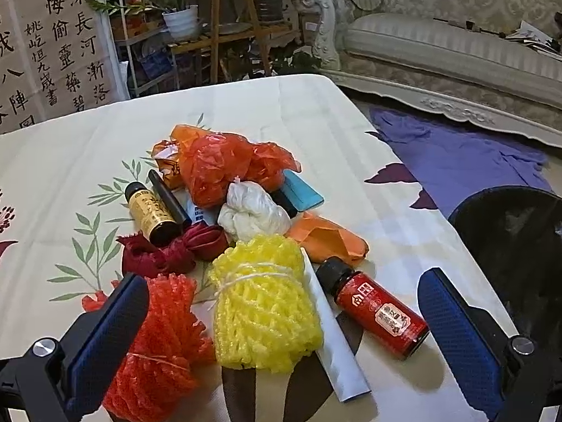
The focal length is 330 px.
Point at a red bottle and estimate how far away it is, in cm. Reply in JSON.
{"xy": [375, 310], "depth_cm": 15.6}
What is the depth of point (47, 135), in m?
0.384
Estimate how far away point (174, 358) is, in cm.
12.7
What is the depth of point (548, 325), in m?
0.300
